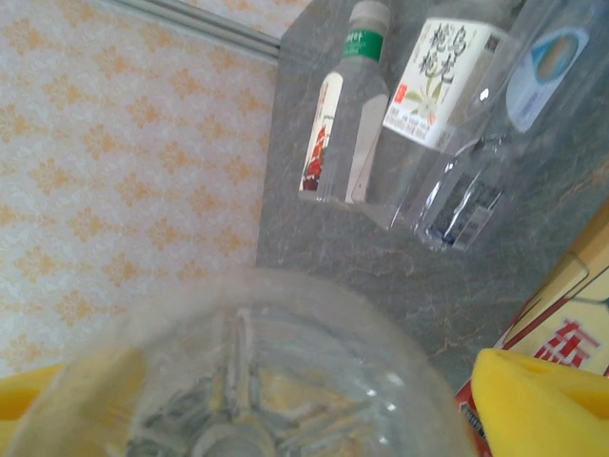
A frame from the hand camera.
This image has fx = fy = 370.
**Depth estimate for point column 224, row 188, please.
(A) 15 inches (B) 110 inches (C) 56 inches (D) 29 inches**
(D) 29 inches

**Can you tell how far point column 81, row 140 is from the camera?
(A) 51 inches (B) 24 inches**
(B) 24 inches

**Looking at this photo, is point column 432, row 18 farther from the camera than point column 328, row 29?
(A) No (B) Yes**
(A) No

**please estimate depth for point column 496, row 29
(A) 9 inches (B) 1 inch (C) 5 inches (D) 2 inches**
(A) 9 inches

**If I'm looking through this camera, how far away is point column 559, row 152?
(A) 9 inches (B) 14 inches**
(A) 9 inches

**Where along the depth axis is point column 254, row 195, counting from the camera?
(A) 7 inches (B) 30 inches (C) 62 inches (D) 14 inches**
(B) 30 inches

**distance point column 328, row 29 and point column 559, row 152
(A) 2 inches (B) 16 inches (C) 7 inches (D) 4 inches**
(B) 16 inches

